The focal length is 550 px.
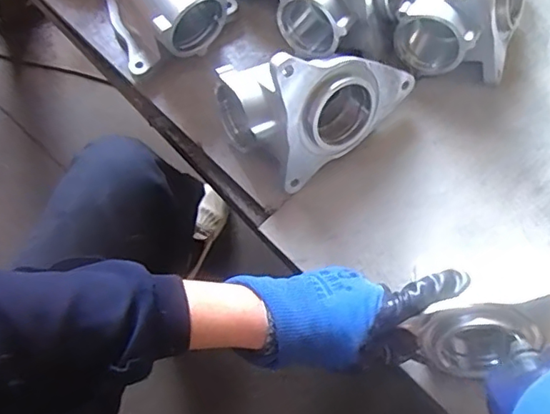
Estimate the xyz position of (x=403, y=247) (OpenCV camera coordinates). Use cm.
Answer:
(12.4, 3.9, 53.2)

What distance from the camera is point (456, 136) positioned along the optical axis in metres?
0.57

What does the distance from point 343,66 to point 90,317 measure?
297 mm

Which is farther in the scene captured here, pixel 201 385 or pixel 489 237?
pixel 201 385

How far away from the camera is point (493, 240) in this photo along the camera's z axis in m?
0.53

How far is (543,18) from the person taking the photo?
0.62 metres

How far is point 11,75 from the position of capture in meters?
1.13

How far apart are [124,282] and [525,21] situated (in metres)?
0.53

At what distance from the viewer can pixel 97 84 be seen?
1.10 m

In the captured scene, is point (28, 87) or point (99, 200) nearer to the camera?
point (99, 200)

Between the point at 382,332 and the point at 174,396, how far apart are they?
575mm

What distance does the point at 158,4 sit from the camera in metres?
0.55

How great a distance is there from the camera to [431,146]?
570 millimetres

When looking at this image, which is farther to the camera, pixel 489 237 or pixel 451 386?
pixel 489 237

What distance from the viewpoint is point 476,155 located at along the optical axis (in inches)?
22.34

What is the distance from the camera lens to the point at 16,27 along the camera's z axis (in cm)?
113.5

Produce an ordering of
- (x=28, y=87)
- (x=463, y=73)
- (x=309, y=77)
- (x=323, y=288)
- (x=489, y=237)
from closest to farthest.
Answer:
1. (x=323, y=288)
2. (x=309, y=77)
3. (x=489, y=237)
4. (x=463, y=73)
5. (x=28, y=87)

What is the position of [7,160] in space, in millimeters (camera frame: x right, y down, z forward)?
(-506, -88, 1039)

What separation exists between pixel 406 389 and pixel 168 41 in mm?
648

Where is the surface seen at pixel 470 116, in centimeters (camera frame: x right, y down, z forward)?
(20.7, -9.5, 58.2)

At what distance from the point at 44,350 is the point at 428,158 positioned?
40.1cm

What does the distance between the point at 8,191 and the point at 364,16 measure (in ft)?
2.53

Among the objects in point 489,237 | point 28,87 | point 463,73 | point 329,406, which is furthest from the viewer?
point 28,87
